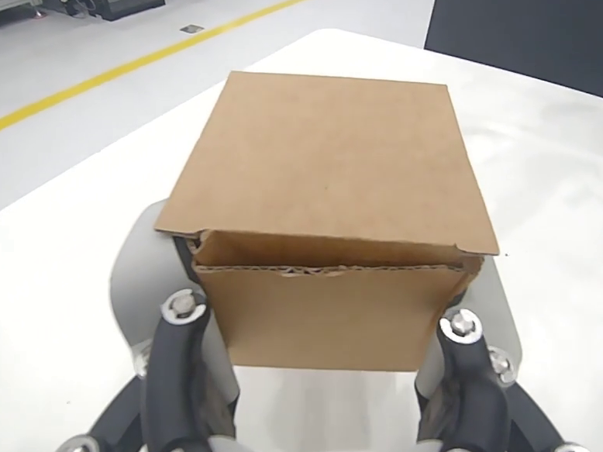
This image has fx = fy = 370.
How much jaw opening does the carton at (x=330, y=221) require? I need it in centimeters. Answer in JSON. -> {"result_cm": 8.5}
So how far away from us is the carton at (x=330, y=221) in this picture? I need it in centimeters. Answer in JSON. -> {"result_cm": 9.4}
